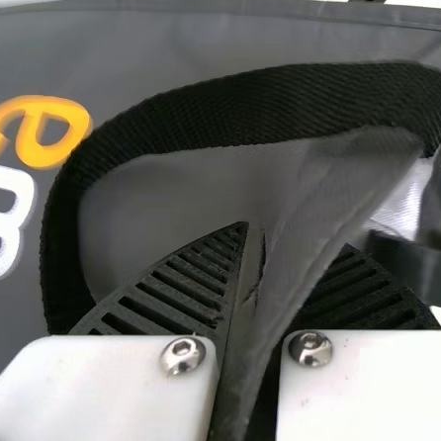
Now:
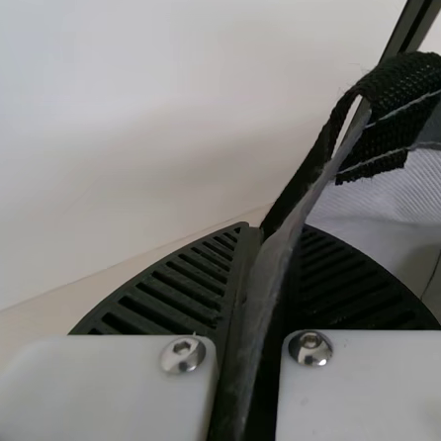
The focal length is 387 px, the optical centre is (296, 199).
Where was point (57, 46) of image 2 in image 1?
out of view
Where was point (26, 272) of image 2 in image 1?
out of view
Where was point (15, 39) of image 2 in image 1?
out of view
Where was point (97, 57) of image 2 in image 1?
out of view
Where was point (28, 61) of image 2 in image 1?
out of view
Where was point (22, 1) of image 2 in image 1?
out of view
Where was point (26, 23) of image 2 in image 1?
out of view
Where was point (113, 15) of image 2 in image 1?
out of view
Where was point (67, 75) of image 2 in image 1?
out of view
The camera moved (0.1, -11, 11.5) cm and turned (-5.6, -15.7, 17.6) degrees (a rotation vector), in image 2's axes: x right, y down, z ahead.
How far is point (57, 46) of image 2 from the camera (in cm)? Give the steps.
In image 1: out of view, so can't triangulate
Estimated depth: about 16.3 cm
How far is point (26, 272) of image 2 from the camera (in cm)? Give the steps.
In image 1: out of view, so can't triangulate
Estimated depth: about 29.9 cm
